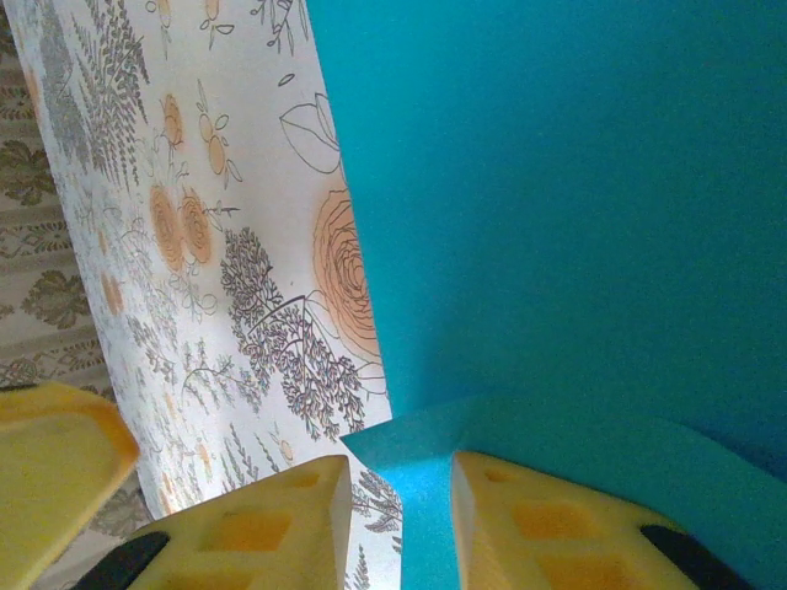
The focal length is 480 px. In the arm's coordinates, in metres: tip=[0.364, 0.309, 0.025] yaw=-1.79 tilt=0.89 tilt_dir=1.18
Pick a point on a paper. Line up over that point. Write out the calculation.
Paper: pixel (553, 184)
Going straight down, the gripper lands at: (405, 476)
Offset right in the picture ≈ 0.022 m
Offset up in the picture ≈ 0.056 m
Picture right, in the arm's axes = (cos(yaw), sin(yaw)) = (cos(-1.79), sin(-1.79)) = (-0.217, -0.976)
Picture up, in the arm's axes = (-sin(yaw), cos(yaw)) = (0.976, -0.217)
Move = offset right * picture right + offset up * picture up = 0.022 * (-0.217, -0.976) + 0.056 * (0.976, -0.217) = (0.050, -0.034) m
New position = tip + move = (0.364, 0.309) + (0.050, -0.034) = (0.414, 0.275) m
Length of the move = sqrt(0.050^2 + (-0.034)^2) = 0.060 m
Lined up before the move (within 0.02 m)? 0.060 >= 0.02, so no
